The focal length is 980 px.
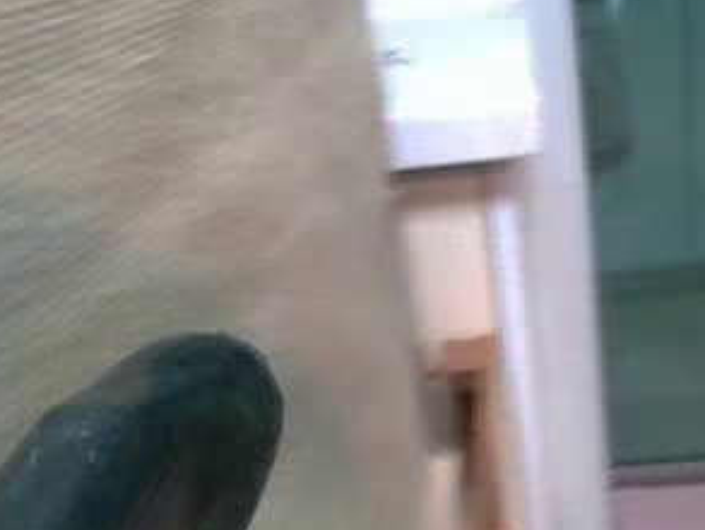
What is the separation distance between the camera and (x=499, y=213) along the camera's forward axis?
63.0cm

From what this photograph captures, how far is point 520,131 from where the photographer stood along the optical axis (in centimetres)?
59.5

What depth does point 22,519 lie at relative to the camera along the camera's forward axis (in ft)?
0.221

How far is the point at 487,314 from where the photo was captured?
659 mm

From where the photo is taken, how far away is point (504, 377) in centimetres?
65.3

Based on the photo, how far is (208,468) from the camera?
86 millimetres

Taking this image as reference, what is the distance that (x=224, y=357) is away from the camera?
3.81 inches

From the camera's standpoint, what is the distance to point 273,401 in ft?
0.344
